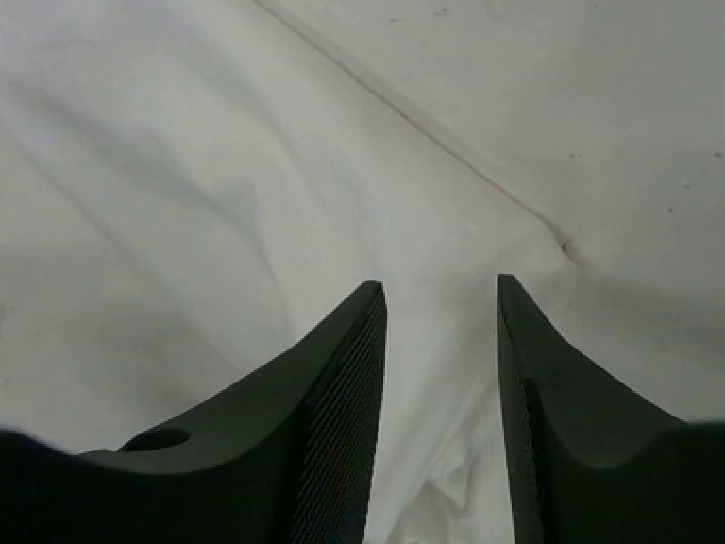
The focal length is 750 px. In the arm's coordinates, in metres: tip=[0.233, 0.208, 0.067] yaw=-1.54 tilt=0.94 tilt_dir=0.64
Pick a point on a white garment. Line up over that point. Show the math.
White garment: pixel (261, 184)
Spot straight below the gripper: (565, 252)
Error right in the image: about -0.110 m
Error up in the image: about 0.011 m
Image right, in the arm's axes = (cos(yaw), sin(yaw)) = (cos(-1.54), sin(-1.54)) = (0.031, -1.000)
Image up, in the arm's axes = (-sin(yaw), cos(yaw)) = (1.000, 0.031)
Move = error right * image right + error up * image up = -0.110 * (0.031, -1.000) + 0.011 * (1.000, 0.031) = (0.008, 0.110) m
New position = tip + move = (0.233, 0.208) + (0.008, 0.110) = (0.241, 0.318) m
Distance to move = sqrt(0.008^2 + 0.110^2) = 0.110 m
Lined up before the move (within 0.02 m)? 0.110 >= 0.02, so no
